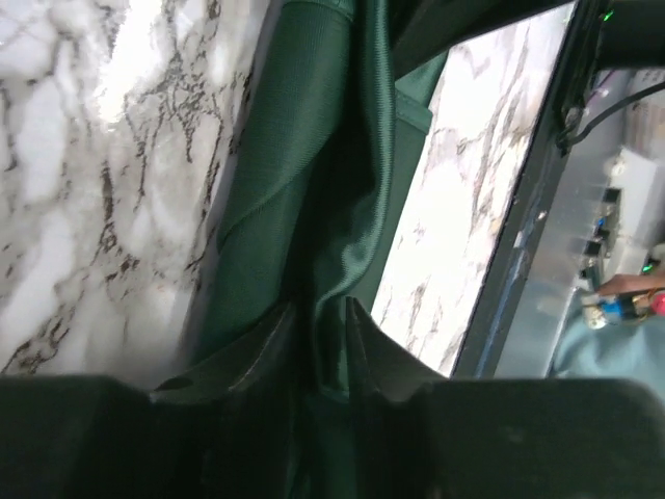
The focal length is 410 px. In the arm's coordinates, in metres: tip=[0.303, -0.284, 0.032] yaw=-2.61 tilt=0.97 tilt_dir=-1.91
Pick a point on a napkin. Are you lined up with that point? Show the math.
Napkin: pixel (301, 156)
Where the gripper would land if lowered vertically: (317, 305)
Error right in the picture ≈ -0.015 m
Error up in the picture ≈ 0.055 m
Picture right, in the arm's axes = (cos(yaw), sin(yaw)) = (cos(-2.61), sin(-2.61)) = (-0.862, -0.507)
Picture up, in the arm's axes = (-sin(yaw), cos(yaw)) = (0.507, -0.862)
Move = error right × picture right + error up × picture up = -0.015 × (-0.862, -0.507) + 0.055 × (0.507, -0.862) = (0.041, -0.040) m
New position = tip + move = (0.303, -0.284) + (0.041, -0.040) = (0.344, -0.324) m
Length of the move = √(0.041² + (-0.040)²) = 0.057 m
Lined up (within 0.02 m)? 0.057 ≥ 0.02, so no
